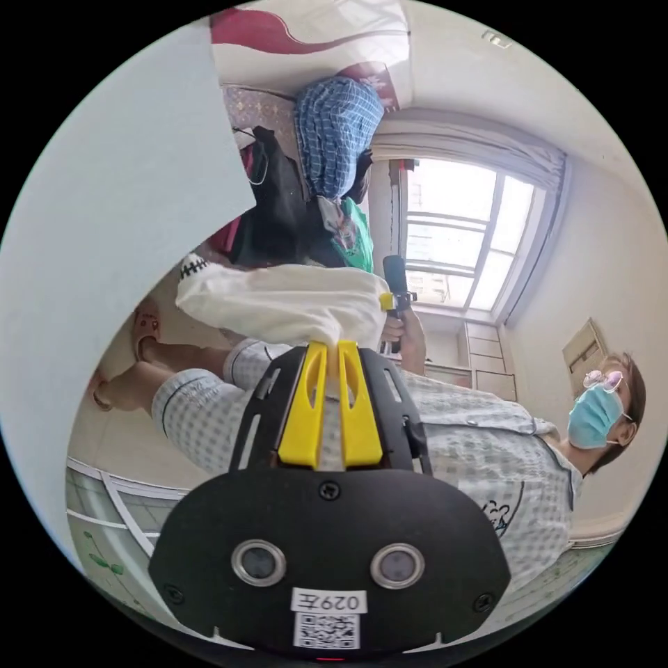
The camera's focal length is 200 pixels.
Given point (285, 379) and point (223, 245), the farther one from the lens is point (223, 245).
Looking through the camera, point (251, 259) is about 65 centimeters away.
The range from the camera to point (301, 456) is 6 centimeters.
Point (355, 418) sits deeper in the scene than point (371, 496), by 3 centimeters.
